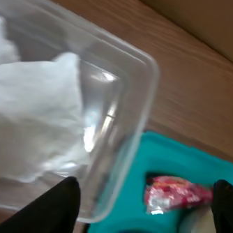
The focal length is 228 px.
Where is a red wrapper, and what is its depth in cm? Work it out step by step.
Pixel: (176, 193)
Endpoints: (174, 177), (180, 208)
Size in the image = √((180 − 174)² + (208 − 177)²) = 32 px
Real size ≈ 5.2 cm
Depth = focal length × real size ÷ size in the image = 228 × 5.2 ÷ 32 = 37.1 cm
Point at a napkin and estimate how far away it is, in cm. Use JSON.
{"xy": [7, 114], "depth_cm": 26.8}
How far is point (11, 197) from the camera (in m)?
0.288
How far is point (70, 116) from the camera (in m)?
0.300
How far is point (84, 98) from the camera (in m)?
0.321
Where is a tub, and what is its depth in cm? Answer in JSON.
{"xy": [132, 72], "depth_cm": 29.2}
